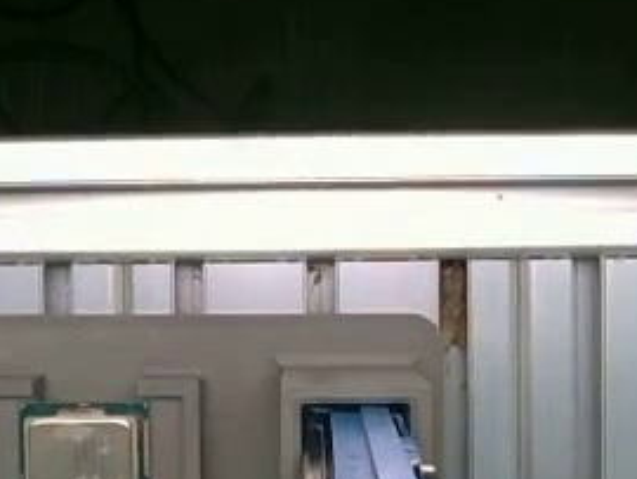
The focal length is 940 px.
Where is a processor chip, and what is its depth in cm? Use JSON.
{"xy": [83, 451], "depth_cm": 26.3}
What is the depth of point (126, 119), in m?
1.113
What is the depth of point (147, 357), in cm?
27.4
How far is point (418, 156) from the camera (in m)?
0.281
